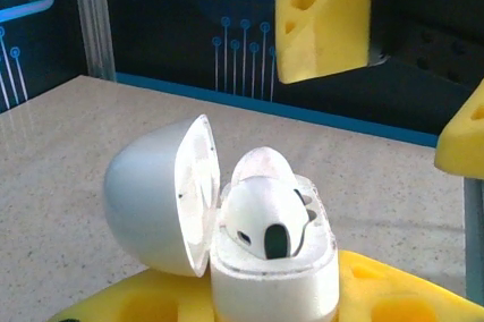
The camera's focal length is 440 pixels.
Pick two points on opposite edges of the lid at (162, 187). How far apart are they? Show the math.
Actual size ≈ 2.4 cm
Edges: (162, 128), (162, 270)
Size in the image = 270 − 128 = 142 px
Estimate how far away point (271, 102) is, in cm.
80.4
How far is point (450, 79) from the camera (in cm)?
20.2
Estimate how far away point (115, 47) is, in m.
0.882
